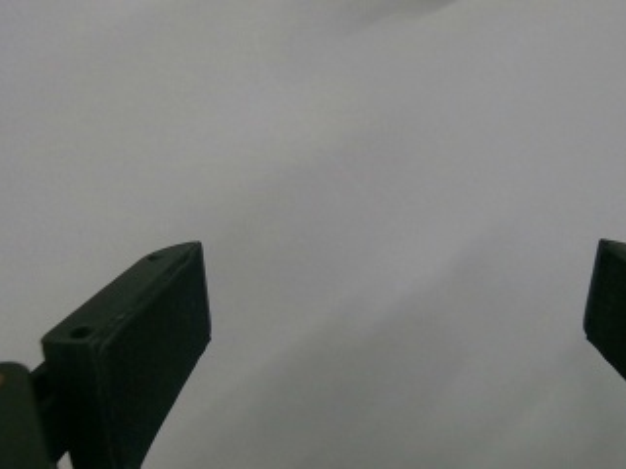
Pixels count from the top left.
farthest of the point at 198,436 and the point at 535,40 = the point at 535,40
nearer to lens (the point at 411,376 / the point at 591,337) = the point at 591,337
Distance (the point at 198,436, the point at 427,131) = 140 mm
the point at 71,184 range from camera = 191 mm
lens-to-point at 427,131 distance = 176 mm
